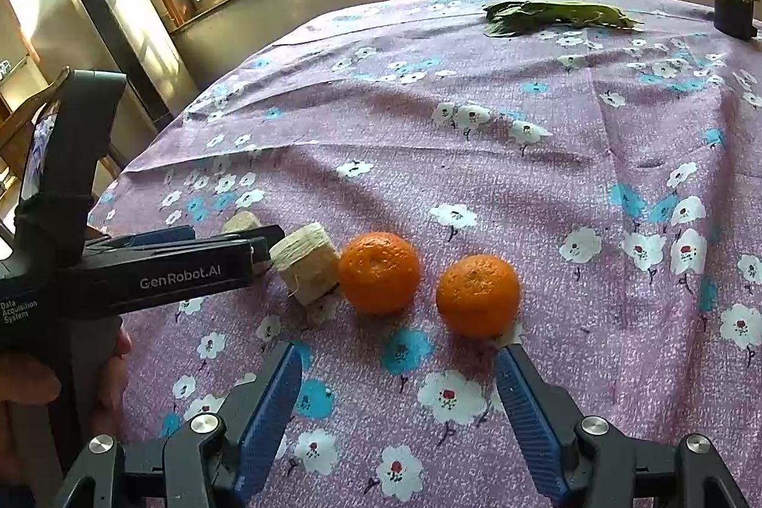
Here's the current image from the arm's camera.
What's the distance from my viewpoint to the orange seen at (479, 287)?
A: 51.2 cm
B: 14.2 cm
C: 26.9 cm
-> B
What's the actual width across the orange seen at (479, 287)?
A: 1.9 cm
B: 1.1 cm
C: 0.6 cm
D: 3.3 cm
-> D
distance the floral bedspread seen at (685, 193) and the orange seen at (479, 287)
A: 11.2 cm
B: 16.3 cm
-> A
